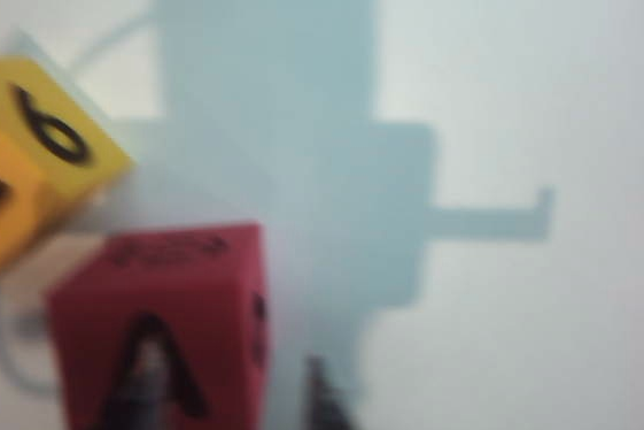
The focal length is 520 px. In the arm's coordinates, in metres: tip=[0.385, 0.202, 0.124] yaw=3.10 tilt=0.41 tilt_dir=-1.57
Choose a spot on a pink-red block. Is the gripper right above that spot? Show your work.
Pink-red block: at (163, 316)
Spot straight below the gripper: (253, 289)
Error right in the image: about -0.022 m
Error up in the image: about -0.005 m
Image right, in the arm's axes = (cos(yaw), sin(yaw)) = (cos(3.10), sin(3.10)) = (-0.999, 0.042)
Image up, in the arm's axes = (-sin(yaw), cos(yaw)) = (-0.042, -0.999)
Move = error right * image right + error up * image up = -0.022 * (-0.999, 0.042) + (-0.005) * (-0.042, -0.999) = (0.022, 0.004) m
Goal = tip + move = (0.385, 0.202) + (0.022, 0.004) = (0.407, 0.206) m
Length of the move = sqrt(0.022^2 + 0.004^2) = 0.022 m
Lined up (within 0.02 m)? 0.022 >= 0.02, so no
